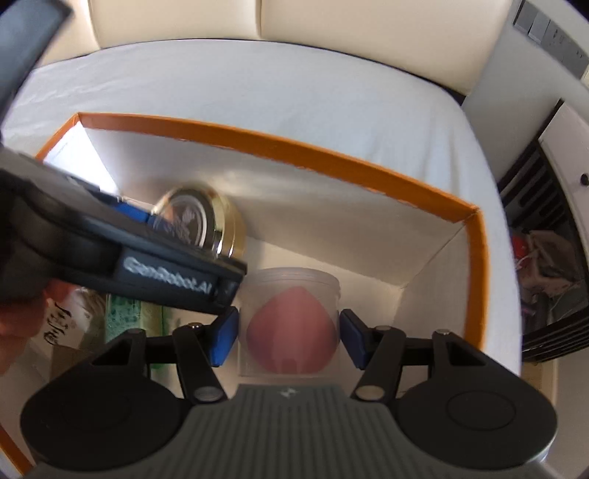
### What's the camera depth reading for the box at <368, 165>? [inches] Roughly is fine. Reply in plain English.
Measured from the camera, the box at <368, 165> is 5in away.

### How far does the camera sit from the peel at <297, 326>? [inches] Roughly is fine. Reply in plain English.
The camera can't see the peel from here.

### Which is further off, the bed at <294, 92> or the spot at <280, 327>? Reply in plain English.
Of the bed at <294, 92> and the spot at <280, 327>, the one farther from the camera is the bed at <294, 92>.

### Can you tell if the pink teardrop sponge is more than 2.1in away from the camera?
Yep.

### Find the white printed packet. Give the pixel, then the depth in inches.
<62, 316>, 6in

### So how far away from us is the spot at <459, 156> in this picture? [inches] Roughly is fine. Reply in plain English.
Looking through the camera, the spot at <459, 156> is about 13in away.

